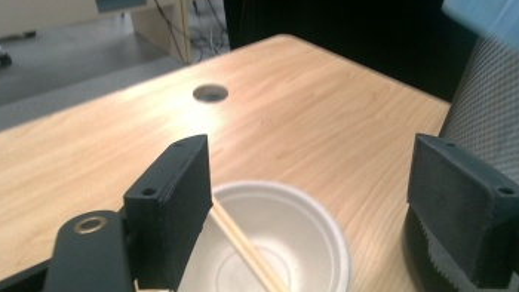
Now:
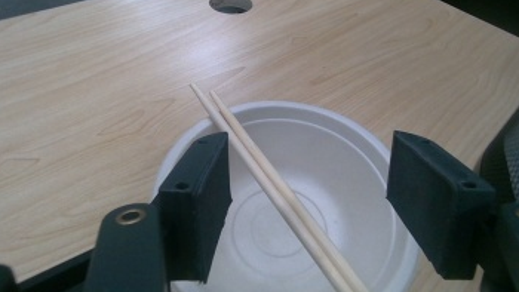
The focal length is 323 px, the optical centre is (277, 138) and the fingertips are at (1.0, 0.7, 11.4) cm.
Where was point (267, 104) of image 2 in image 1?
[239, 183]
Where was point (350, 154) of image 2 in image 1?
[302, 218]
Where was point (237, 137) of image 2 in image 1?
[216, 211]
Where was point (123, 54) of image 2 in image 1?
[124, 145]
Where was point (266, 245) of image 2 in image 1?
out of view
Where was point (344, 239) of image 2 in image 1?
[302, 283]
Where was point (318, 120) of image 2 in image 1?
[278, 193]
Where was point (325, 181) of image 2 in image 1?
[286, 240]
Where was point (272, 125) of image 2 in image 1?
[243, 200]
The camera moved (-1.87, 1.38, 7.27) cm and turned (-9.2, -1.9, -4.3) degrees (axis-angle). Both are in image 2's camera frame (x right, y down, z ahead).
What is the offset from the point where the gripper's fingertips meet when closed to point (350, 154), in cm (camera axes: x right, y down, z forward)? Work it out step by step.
Match in image 1: (302, 218)
Lens distortion: small
Corrected for the turn = (302, 218) rotated by (9.2, 1.9, 4.3) degrees = (308, 167)
Parallax in x = 308 − 350 = -42 px
Pixels from centre = 308 − 277 = 31 px
Depth = (focal length × move right − pixels from centre × move ahead) / parallax = (323 × (-1.87) − 31 × 7.27) / (-42) = (-604.01 − 225.37) / (-42) = -829.38 / (-42) = 19.7 cm
Right of the camera = (x − centre x) × depth / focal length = (350 − 277) × 19.7 / 323 = 4.5 cm
Down from the camera = (y − centre y) × depth / focal length = (154 − 138) × 19.7 / 323 = 1.0 cm
From the fingertips = (right, down, depth) − fingertips = (4.5, 1.0, 19.7) − (1.0, 0.7, 11.4) = (3.5, 0.3, 8.3) cm
Between the fingers? no
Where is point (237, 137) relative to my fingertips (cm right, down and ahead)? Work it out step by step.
Match in image 1: (216, 211)
Lens distortion: small, but the parallax is too slight for a reliable depth
Estimated depth ≈ 17.5 cm
Right of the camera = (x − centre x) × depth / focal length = (237 − 277) × 17.5 / 323 = -2.2 cm
Down from the camera = (y − centre y) × depth / focal length = (137 − 138) × 17.5 / 323 = -0.1 cm
From the fingertips = (right, down, depth) − fingertips = (-2.2, -0.1, 17.5) − (1.0, 0.7, 11.4) = (-3.2, -0.8, 6.1) cm
Between the fingers? no
